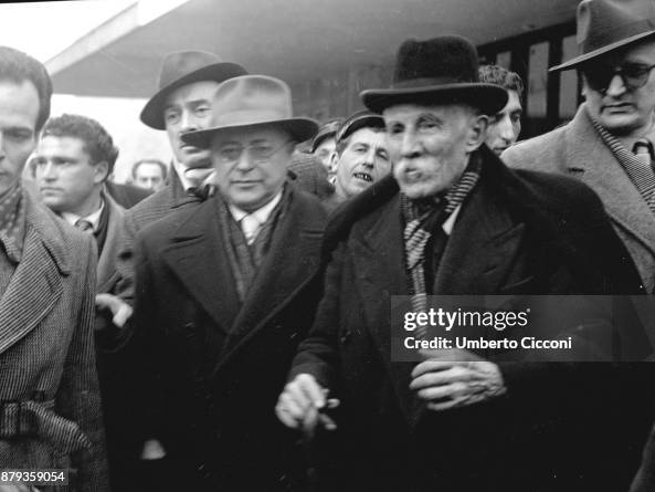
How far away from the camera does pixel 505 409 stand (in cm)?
243

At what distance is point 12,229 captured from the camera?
274cm

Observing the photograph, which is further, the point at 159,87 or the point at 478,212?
the point at 159,87

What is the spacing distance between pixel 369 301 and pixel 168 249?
675mm

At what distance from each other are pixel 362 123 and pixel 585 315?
0.88m

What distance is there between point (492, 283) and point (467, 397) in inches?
12.4

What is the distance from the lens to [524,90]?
2.55m

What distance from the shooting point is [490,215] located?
8.04 feet

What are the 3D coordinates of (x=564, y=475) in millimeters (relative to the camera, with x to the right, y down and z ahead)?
(661, 639, 2471)

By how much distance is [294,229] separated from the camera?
2.70 metres

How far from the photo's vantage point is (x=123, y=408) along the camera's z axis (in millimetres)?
2850

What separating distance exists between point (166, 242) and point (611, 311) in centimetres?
133

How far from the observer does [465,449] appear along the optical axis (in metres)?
2.48

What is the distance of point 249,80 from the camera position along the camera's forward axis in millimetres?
2762

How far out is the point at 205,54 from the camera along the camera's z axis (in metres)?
2.84

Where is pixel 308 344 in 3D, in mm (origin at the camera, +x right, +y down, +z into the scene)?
(-55, 286, 2584)

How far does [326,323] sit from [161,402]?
62 centimetres

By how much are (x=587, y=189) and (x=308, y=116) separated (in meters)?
0.86

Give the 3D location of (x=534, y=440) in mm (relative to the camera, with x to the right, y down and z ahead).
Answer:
(574, 540, 2467)

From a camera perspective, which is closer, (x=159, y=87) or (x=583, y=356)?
(x=583, y=356)
